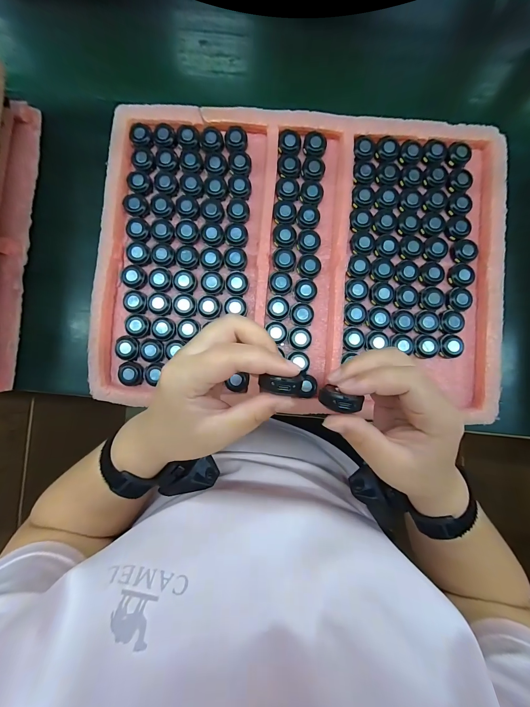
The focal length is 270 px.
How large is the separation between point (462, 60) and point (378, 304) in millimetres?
1055

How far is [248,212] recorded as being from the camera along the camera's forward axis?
35.0 cm

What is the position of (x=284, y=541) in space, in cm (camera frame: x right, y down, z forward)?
(1.6, 15.2, 21.9)

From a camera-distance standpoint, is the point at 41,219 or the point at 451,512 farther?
the point at 41,219

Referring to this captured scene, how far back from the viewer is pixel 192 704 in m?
0.139

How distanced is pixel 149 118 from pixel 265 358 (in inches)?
15.16

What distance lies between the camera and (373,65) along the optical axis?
91.8 centimetres

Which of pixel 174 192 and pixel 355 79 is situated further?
pixel 355 79

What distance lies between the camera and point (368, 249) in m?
0.345

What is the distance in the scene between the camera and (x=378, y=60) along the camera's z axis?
2.967 ft

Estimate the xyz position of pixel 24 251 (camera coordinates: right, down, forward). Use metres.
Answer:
(-0.315, -0.133, 0.356)

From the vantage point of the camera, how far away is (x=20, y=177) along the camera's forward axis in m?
0.359

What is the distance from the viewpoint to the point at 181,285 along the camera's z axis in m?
0.340

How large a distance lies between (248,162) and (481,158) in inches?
12.19

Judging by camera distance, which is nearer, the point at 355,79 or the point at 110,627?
the point at 110,627

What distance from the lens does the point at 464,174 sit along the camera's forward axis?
35.1cm

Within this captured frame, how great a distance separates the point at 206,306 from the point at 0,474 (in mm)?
599

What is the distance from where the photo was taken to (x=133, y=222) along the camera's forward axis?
344mm

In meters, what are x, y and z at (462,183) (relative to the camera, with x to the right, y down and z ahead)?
(0.253, -0.217, 0.347)

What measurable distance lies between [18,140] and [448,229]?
1.884 ft

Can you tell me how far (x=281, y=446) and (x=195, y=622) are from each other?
21.1cm

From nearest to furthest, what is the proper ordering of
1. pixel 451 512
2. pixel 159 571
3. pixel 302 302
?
pixel 159 571
pixel 451 512
pixel 302 302

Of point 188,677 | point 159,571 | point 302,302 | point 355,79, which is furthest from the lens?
point 355,79
